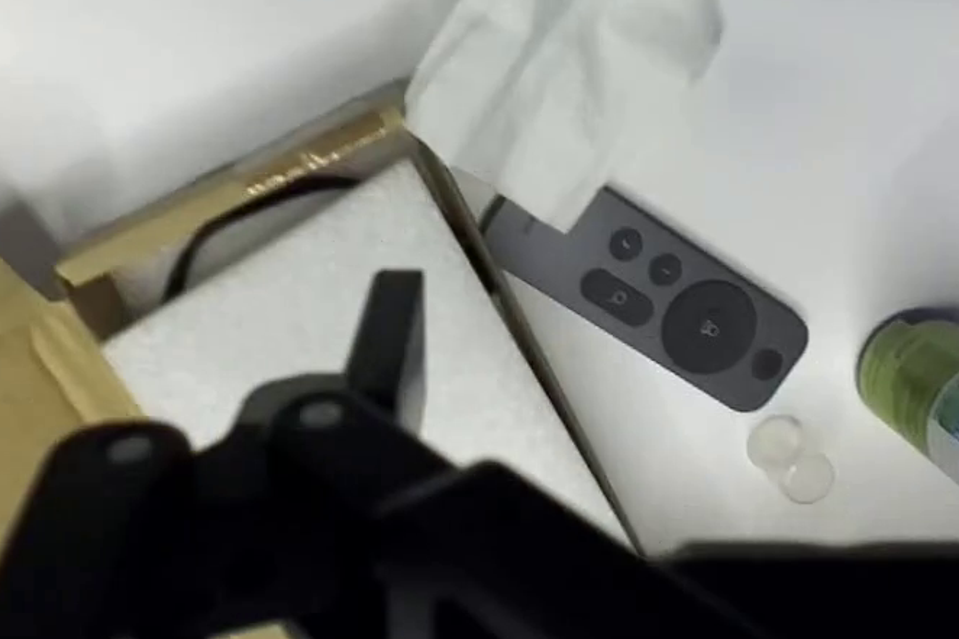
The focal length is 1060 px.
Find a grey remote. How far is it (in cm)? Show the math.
Location: (622, 268)
Opposite edges: (614, 335), (676, 234)
Span in pixels = √((676 - 614)² + (335 - 234)²) = 119 px
Actual span ≈ 4.6 cm
Distance from the camera = focal length × actual span / span in pixels = 1060 × 4.6 / 119 = 41.0 cm
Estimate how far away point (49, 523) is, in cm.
9.7
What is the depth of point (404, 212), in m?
0.338
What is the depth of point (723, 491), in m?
0.438
